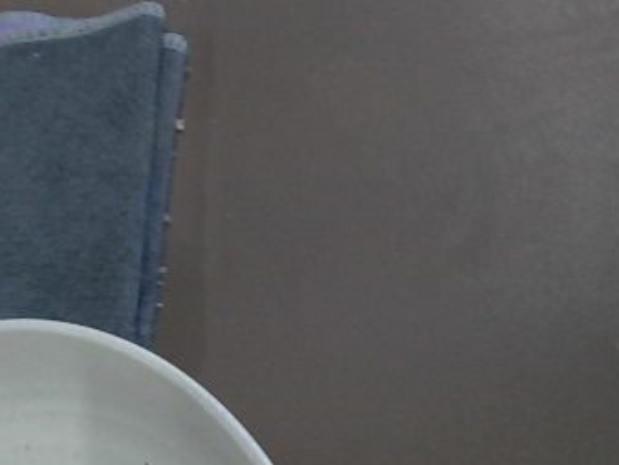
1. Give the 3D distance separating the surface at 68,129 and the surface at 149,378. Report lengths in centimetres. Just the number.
11.3
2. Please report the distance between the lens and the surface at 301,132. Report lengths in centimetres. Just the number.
28.0
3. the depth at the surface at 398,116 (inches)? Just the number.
10.8
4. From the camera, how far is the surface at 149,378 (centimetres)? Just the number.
20.6
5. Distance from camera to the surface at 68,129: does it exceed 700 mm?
no
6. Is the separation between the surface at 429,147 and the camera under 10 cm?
no
